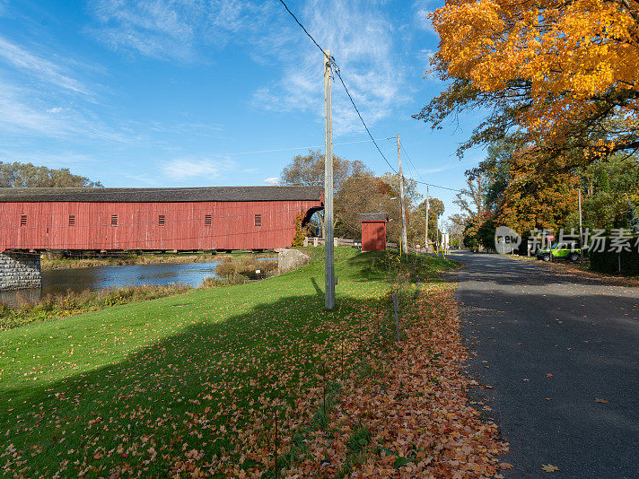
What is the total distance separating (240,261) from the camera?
43.9m

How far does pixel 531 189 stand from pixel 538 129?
505 cm

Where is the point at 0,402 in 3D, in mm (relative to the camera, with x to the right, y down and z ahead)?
(-6491, 3325, 7432)

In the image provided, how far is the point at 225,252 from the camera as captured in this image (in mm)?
30914

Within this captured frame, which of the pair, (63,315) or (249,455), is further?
(63,315)

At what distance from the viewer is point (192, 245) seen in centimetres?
2961

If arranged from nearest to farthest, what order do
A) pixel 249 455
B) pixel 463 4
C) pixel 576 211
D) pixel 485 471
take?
pixel 485 471, pixel 249 455, pixel 463 4, pixel 576 211

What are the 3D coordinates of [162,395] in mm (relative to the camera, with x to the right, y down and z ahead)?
(-2964, 2963, 6788)

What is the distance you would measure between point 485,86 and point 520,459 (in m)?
11.5

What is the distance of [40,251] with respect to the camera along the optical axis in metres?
31.9

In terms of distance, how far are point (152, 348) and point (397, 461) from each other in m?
8.69

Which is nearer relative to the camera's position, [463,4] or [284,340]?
[284,340]

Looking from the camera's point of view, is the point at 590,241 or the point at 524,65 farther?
the point at 590,241

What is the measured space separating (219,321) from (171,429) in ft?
23.8

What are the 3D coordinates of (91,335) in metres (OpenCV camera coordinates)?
(-7.81, 3.28, 12.36)

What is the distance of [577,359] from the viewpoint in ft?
20.3

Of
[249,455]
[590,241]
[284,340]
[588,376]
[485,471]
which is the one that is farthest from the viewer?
[590,241]

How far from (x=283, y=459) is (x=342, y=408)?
126 cm

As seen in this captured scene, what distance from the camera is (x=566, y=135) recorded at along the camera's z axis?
47.8ft

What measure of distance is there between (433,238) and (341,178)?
22.4 meters

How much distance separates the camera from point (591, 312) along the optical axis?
9.69 m

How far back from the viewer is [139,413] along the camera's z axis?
6.20m

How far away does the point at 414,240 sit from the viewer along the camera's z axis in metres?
42.9
